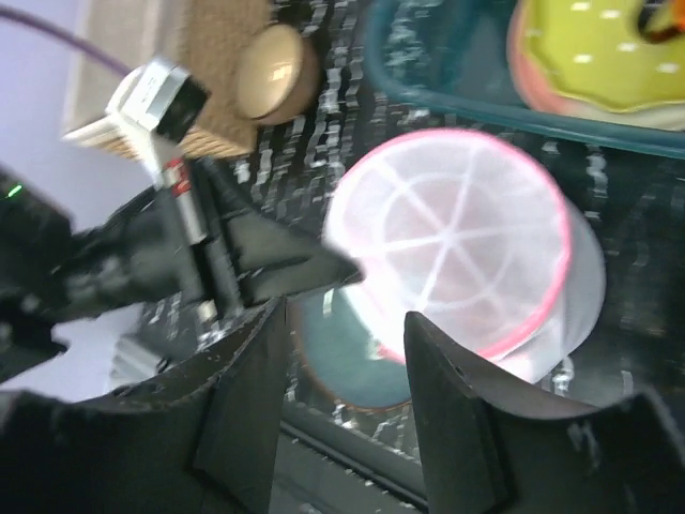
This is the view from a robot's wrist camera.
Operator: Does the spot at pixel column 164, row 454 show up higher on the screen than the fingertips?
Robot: no
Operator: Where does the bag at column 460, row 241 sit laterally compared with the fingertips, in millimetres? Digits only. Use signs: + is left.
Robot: -74
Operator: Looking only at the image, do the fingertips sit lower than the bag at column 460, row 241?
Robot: yes
